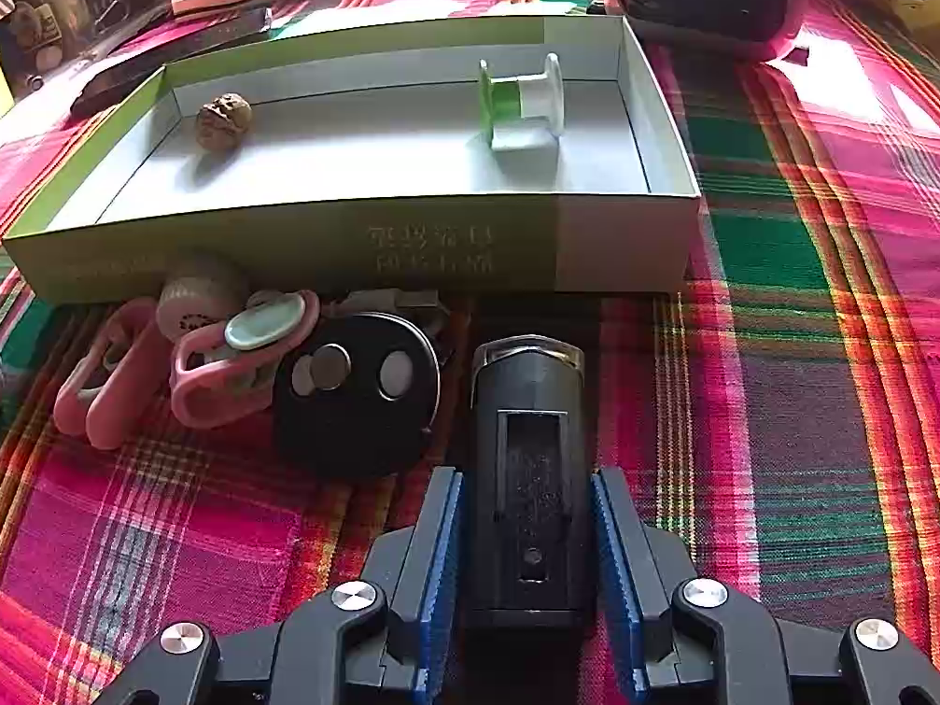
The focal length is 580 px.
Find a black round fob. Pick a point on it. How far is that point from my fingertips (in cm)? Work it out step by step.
Where the fingertips would meet: pixel (525, 499), depth ≈ 12.9 cm
Black round fob: pixel (356, 395), depth ≈ 12.5 cm
Ahead = object depth - fingertip depth = 12.5 - 12.9 = -0.4 cm
Right of the fingertips ≈ -3.8 cm
Down from the fingertips ≈ -2.4 cm
Distance = √(ahead² + right² + down²) = √((-0.4)² + (-3.8)² + (-2.4)²) = 4.5 cm
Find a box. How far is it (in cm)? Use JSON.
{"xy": [366, 176], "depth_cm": 20.6}
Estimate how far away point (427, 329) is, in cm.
15.0
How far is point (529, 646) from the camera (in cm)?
9.9
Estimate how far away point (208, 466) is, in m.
0.133
